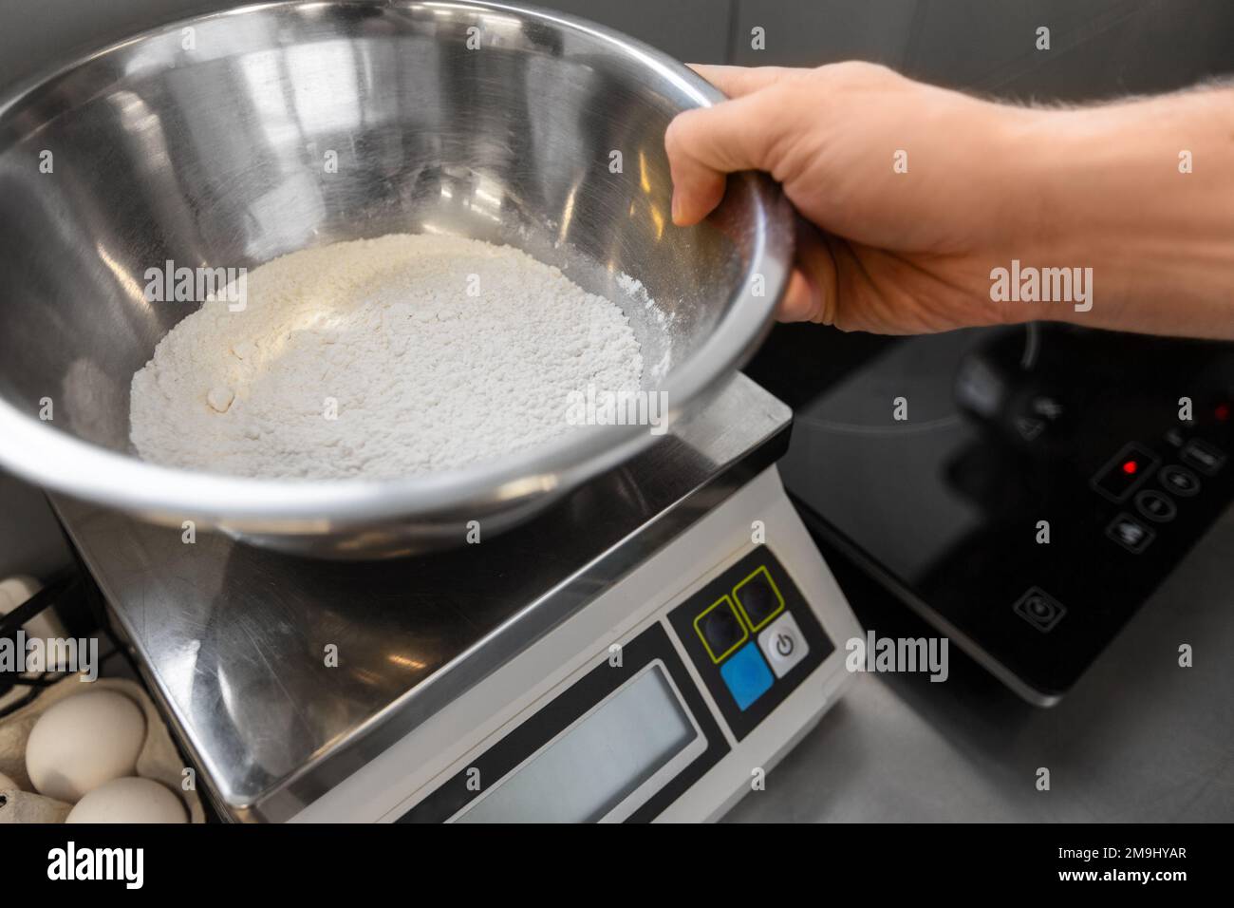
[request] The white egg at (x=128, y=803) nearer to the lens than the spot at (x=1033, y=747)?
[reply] yep
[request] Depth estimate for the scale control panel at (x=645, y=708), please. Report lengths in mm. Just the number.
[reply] 479
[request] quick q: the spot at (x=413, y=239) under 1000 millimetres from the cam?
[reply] yep
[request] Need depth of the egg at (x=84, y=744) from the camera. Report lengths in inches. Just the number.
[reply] 19.5
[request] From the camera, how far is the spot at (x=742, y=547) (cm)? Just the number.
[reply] 50.8
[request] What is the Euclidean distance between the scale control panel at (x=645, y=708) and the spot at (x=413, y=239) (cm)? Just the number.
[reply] 20.4
